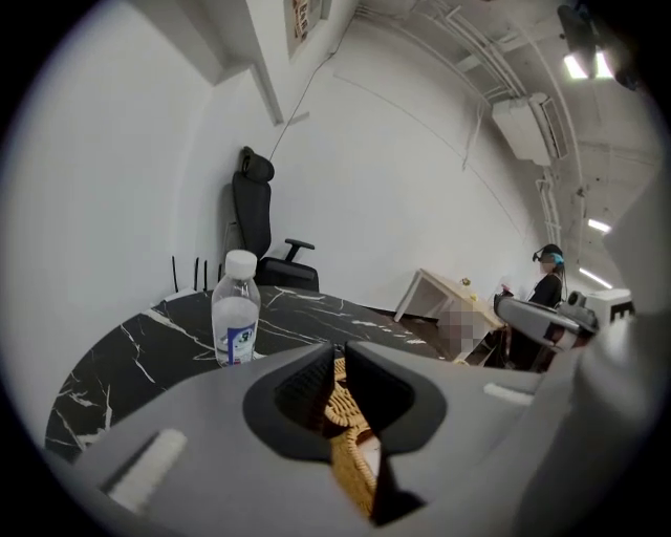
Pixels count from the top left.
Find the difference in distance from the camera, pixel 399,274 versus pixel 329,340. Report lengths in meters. 1.3
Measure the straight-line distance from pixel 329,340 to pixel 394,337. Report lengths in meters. 0.2
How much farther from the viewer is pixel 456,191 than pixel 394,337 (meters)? 1.0
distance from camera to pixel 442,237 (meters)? 1.6
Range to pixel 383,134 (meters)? 1.1
